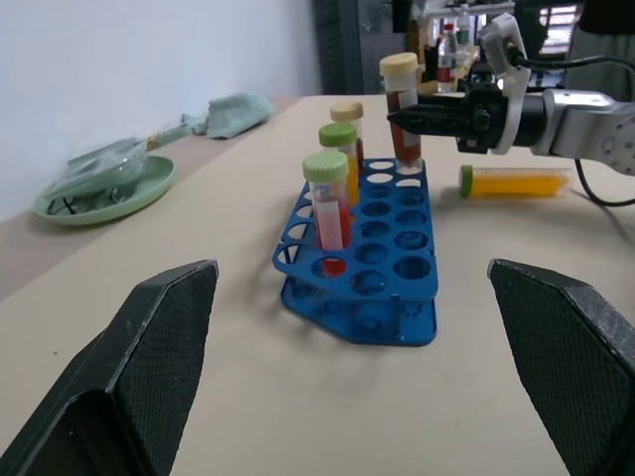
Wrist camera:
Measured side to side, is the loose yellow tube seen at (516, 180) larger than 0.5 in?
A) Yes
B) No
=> A)
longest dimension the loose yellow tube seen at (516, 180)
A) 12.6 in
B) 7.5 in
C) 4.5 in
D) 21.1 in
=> C)
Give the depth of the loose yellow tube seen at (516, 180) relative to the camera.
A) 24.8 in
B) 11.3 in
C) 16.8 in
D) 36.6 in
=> C)
